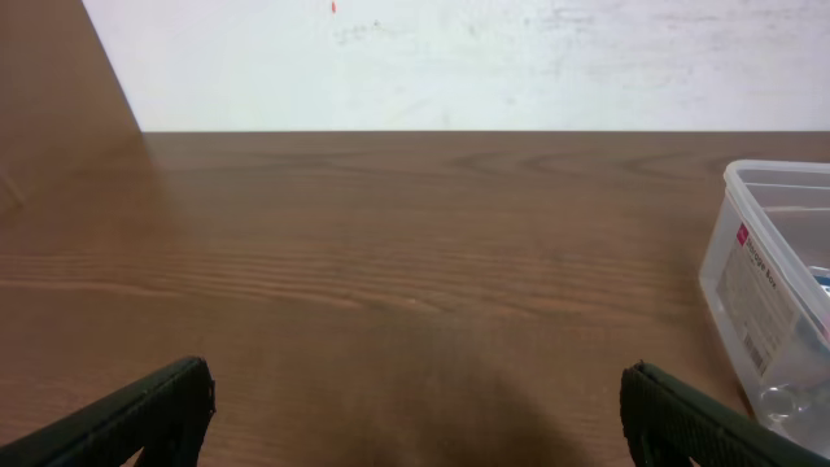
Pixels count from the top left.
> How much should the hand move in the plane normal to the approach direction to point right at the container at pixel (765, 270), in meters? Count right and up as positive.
[0.189, -0.045]
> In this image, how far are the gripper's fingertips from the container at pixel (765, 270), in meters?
0.231
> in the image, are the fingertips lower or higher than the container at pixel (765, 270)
lower
